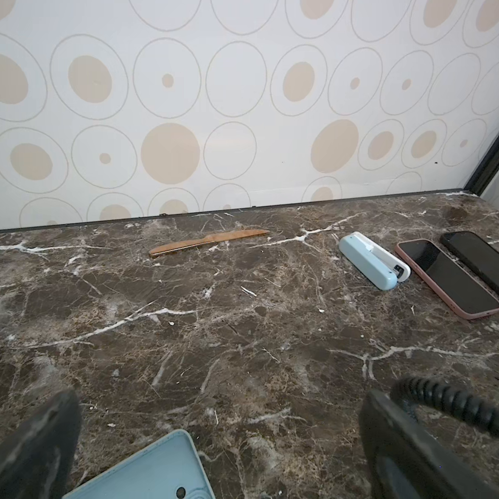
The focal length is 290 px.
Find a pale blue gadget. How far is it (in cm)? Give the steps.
Pixel: (370, 260)
Opposite edges: (362, 273), (383, 248)
Apparent size = sqrt((383 - 362)**2 + (273 - 248)**2) = 33 px
Physical size ~ 5.4 cm
Distance from the camera = focal length * physical size / apparent size = 290 * 5.4 / 33 = 47.5 cm
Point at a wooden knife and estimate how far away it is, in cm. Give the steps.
Pixel: (208, 240)
Opposite edges: (149, 253), (262, 229)
Apparent size = sqrt((262 - 149)**2 + (253 - 229)**2) = 116 px
Physical size ~ 20.4 cm
Distance from the camera = focal length * physical size / apparent size = 290 * 20.4 / 116 = 51.0 cm
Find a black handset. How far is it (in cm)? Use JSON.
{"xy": [493, 264], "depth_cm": 47.7}
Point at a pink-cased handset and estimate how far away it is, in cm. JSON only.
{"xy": [448, 279], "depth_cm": 44.2}
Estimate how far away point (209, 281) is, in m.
0.423
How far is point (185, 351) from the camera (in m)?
0.342
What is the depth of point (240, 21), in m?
0.418
